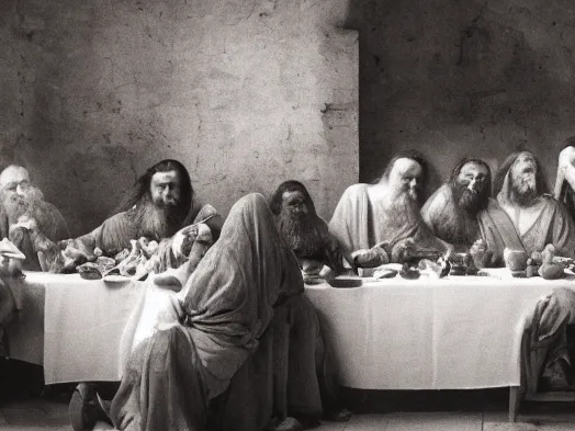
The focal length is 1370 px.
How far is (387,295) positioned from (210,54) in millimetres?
3304

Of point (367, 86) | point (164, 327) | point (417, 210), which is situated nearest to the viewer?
point (164, 327)

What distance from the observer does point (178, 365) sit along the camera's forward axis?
6.31m

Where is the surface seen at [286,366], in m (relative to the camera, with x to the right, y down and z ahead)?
(-0.01, 0.77, 7.04)

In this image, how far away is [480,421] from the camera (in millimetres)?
7311

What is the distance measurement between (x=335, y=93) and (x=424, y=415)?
3.18 m

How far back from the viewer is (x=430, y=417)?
292 inches

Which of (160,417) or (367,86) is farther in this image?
(367,86)

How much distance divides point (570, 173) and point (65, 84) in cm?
357

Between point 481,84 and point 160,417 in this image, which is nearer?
point 160,417

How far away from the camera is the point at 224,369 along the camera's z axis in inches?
252

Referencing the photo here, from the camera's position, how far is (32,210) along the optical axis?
858 centimetres

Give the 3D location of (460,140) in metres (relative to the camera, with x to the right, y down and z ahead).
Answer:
(1.26, -0.55, 10.40)

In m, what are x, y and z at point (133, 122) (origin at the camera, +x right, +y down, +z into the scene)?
(-1.13, -0.68, 9.99)

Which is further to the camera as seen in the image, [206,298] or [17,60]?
[17,60]

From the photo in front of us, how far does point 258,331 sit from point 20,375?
6.80 feet

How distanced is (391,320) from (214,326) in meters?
1.18

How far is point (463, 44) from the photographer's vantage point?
1041 centimetres

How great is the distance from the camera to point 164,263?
7.41 meters

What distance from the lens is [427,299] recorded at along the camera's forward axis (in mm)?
7224

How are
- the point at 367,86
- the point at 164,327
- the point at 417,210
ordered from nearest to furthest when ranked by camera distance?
the point at 164,327 < the point at 417,210 < the point at 367,86

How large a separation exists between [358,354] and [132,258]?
4.49 feet

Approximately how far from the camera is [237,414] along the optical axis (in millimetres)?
6592
